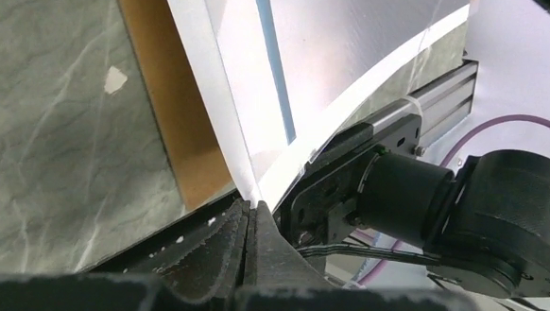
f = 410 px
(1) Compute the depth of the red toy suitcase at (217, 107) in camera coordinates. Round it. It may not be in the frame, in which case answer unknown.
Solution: unknown
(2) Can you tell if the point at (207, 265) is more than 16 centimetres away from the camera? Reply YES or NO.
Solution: NO
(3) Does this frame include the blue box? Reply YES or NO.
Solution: NO
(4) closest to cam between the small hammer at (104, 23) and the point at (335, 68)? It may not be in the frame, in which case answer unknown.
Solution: unknown
